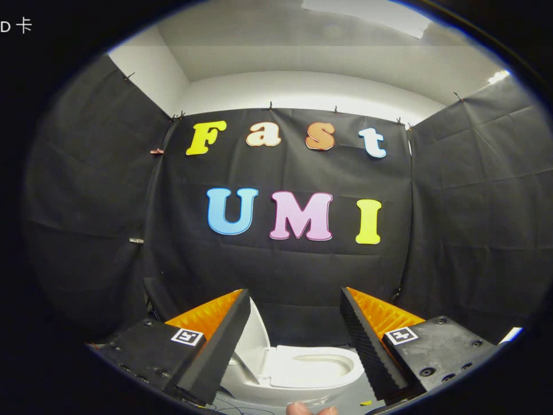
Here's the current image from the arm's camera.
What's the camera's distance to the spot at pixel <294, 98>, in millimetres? Around 1477 millimetres.
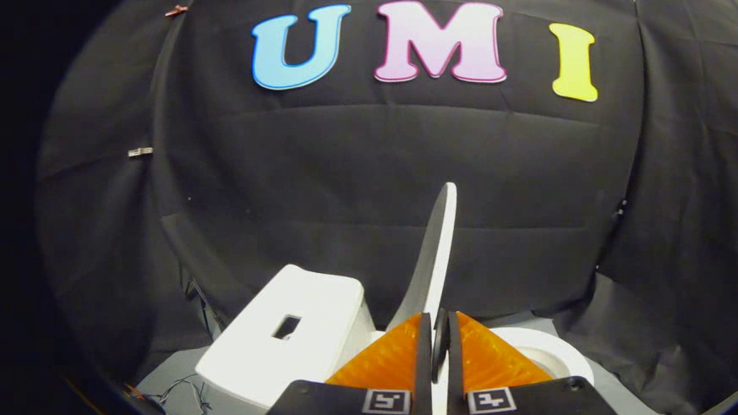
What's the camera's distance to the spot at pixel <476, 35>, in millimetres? Around 604 millimetres.
